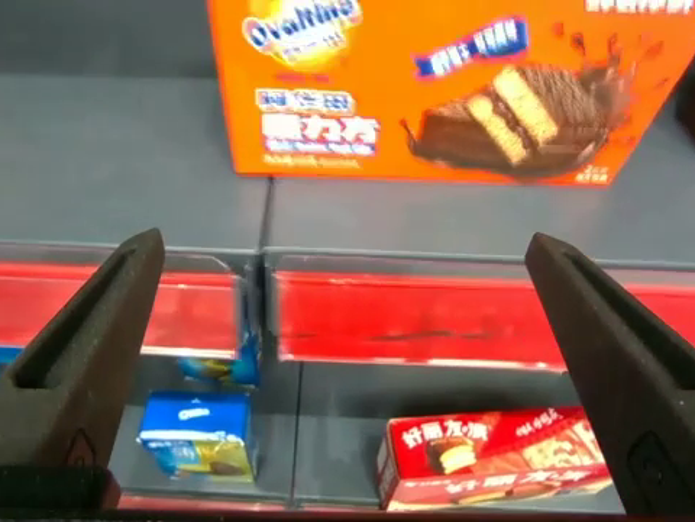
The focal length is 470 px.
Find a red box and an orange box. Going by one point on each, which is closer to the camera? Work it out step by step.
Red box: at (464, 458), depth ≈ 41.0 cm
Orange box: at (440, 89), depth ≈ 17.9 cm
Depths: 17.9 < 41.0
Closer to the camera: orange box
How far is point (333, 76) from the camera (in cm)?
17.7
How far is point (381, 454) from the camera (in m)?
0.459
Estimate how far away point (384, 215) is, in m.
0.201
